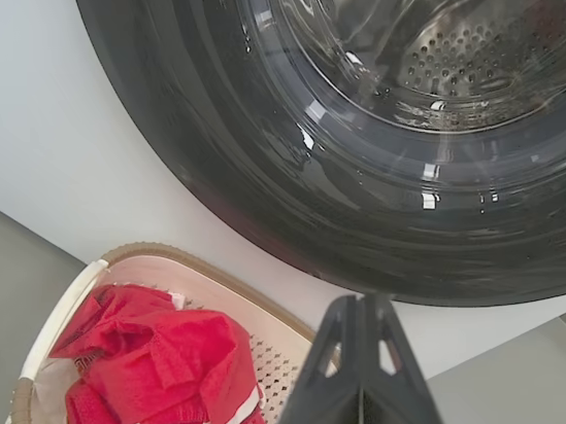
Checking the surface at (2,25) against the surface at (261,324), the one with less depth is the surface at (2,25).
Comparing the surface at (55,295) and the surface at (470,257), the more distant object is the surface at (55,295).
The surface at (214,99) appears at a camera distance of 16.0 inches.
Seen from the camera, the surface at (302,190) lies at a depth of 17.0 inches.
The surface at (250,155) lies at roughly 16.6 inches from the camera.
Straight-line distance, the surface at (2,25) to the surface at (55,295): 10.3 inches.
